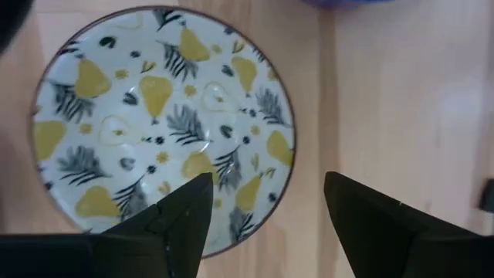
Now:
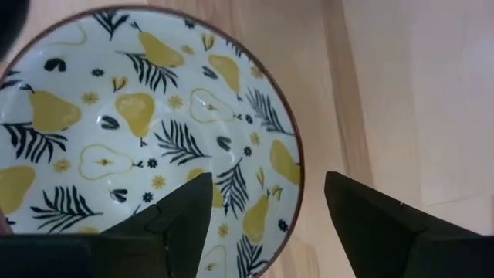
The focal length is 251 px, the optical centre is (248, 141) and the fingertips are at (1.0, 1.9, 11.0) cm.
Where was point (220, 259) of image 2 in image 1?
[214, 225]
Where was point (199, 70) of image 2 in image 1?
[219, 67]
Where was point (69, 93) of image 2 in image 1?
[107, 66]
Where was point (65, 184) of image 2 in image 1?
[86, 145]
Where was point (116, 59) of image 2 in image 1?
[154, 46]
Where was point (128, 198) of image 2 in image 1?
[135, 167]
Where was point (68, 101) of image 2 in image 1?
[104, 73]
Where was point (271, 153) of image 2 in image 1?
[268, 141]
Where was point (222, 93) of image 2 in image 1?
[234, 89]
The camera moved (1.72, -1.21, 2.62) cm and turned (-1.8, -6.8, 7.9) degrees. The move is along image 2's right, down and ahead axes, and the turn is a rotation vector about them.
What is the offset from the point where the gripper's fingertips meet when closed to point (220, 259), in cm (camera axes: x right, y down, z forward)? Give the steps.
In image 1: (214, 225)
Lens distortion: small
With the camera's turn undone = (214, 225) rotated by (1.8, 6.8, -7.9) degrees = (255, 218)
Disparity in y = 218 − 259 = -41 px
Pixels from centre = 218 − 141 = 77 px
Depth = (focal length × move down − pixels from centre × move ahead) ÷ disparity = (251 × (-1.21) − 77 × 2.62) ÷ (-41) = (-303.71 − 201.74) ÷ (-41) = -505.45 ÷ (-41) = 12.3 cm
Right of the camera = (x − centre x) × depth ÷ focal length = (220 − 248) × 12.3 ÷ 251 = -1.4 cm
Down from the camera = (y − centre y) × depth ÷ focal length = (259 − 141) × 12.3 ÷ 251 = 5.8 cm
Offset = (right, down, depth) − fingertips = (-1.4, 5.8, 12.3) − (1.0, 1.9, 11.0) = (-2.4, 3.9, 1.3) cm
Between the fingers? no
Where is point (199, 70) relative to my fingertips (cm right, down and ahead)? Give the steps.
In image 1: (219, 67)
Lens distortion: small
With the camera's turn undone = (219, 67) rotated by (1.8, 6.8, -7.9) degrees = (238, 62)
Disparity in x = 238 − 199 = 39 px
Pixels from centre = 238 − 248 = -10 px
Depth = (focal length × move right − pixels from centre × move ahead) ÷ disparity = (251 × 1.72 − (-10) × 2.62) ÷ 39 = (431.72 − (-26.2)) ÷ 39 = 457.92 ÷ 39 = 11.7 cm
Right of the camera = (x − centre x) × depth ÷ focal length = (199 − 248) × 11.7 ÷ 251 = -2.3 cm
Down from the camera = (y − centre y) × depth ÷ focal length = (70 − 141) × 11.7 ÷ 251 = -3.3 cm
Offset = (right, down, depth) − fingertips = (-2.3, -3.3, 11.7) − (1.0, 1.9, 11.0) = (-3.3, -5.2, 0.7) cm
Between the fingers? no
